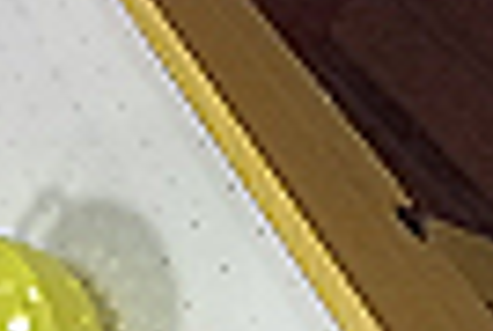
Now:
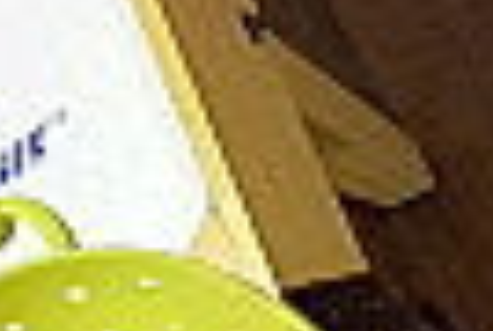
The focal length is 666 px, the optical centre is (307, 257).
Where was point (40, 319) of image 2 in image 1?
out of view
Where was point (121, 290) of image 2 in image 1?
out of view
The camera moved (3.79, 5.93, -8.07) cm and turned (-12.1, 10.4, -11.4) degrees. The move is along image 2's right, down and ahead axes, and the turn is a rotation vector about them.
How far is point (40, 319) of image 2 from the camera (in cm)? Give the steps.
Same point in image 1: out of view, so can't triangulate
Estimated depth ≈ 16.1 cm
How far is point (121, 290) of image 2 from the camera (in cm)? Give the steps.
Same point in image 1: out of view, so can't triangulate
Estimated depth ≈ 15.9 cm
